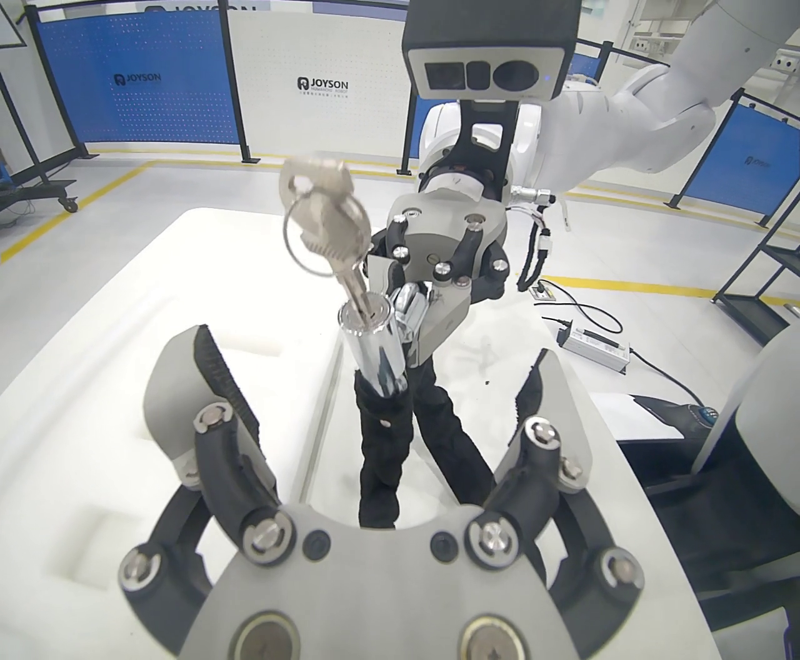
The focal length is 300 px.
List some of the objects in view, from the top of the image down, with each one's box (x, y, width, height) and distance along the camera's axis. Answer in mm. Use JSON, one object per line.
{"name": "blue partition panel", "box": [40, 11, 198, 133], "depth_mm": 2242}
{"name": "white partition panel", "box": [229, 12, 181, 147], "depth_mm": 2335}
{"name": "blue partition panel", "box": [409, 54, 190, 104], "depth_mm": 2310}
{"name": "white foam tray", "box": [0, 209, 343, 451], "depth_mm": 178}
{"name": "grey power adapter", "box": [556, 321, 74, 53], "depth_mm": 1224}

